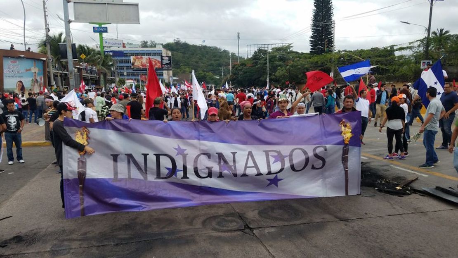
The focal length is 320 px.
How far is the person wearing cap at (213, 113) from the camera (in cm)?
550.8
